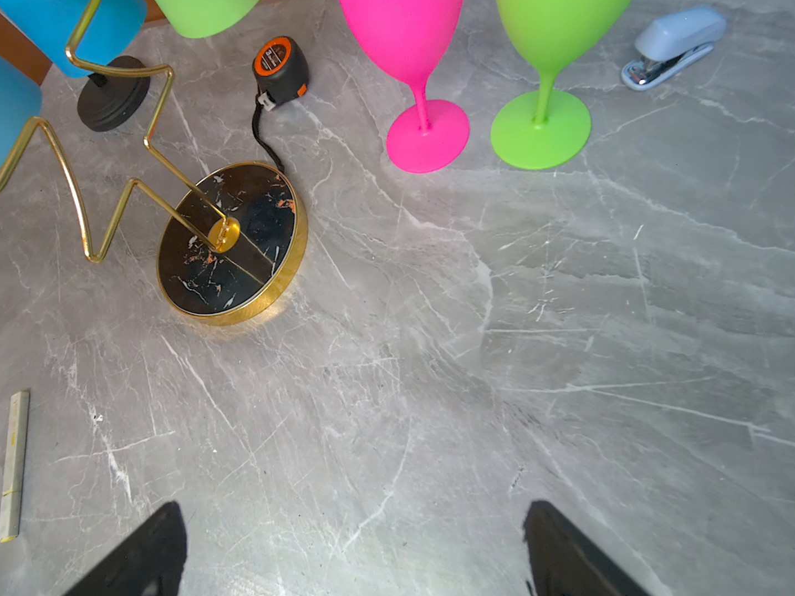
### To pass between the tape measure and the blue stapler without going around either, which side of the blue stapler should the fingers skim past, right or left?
left

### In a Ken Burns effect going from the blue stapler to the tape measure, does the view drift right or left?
left

